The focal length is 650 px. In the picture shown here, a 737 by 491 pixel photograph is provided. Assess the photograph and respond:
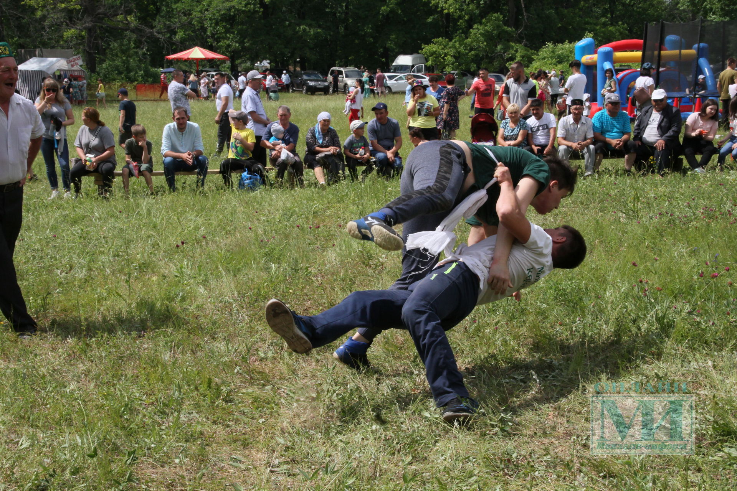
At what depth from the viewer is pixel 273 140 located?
9.95 m

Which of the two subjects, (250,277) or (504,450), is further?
(250,277)

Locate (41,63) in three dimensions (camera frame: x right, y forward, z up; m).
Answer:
(-15.79, 31.30, 8.81)

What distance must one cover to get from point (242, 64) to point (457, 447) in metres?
47.7

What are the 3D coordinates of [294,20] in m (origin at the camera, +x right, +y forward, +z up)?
(-5.21, 46.00, 15.99)

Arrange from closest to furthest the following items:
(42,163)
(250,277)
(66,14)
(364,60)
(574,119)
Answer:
(250,277) → (574,119) → (42,163) → (66,14) → (364,60)

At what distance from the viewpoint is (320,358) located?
4.34 m

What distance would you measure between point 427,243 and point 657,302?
2.12 metres

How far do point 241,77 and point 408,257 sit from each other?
28.0m

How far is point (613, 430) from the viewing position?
339 centimetres

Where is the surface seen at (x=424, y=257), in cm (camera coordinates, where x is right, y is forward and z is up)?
(32, 377, -7)

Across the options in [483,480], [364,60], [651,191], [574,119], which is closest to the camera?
[483,480]

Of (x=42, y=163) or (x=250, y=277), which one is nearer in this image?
(x=250, y=277)

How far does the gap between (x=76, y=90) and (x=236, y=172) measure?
82.3 ft

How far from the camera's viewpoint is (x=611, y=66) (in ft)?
57.3

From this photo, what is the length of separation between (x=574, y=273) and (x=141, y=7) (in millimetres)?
50030

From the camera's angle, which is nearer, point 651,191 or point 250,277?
point 250,277

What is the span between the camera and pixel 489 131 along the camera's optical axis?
35.2 feet

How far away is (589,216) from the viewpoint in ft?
23.4

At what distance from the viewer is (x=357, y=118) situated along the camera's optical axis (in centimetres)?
1702

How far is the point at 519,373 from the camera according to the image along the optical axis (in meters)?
4.04

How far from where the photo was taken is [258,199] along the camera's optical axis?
832cm

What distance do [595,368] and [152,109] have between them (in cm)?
2576
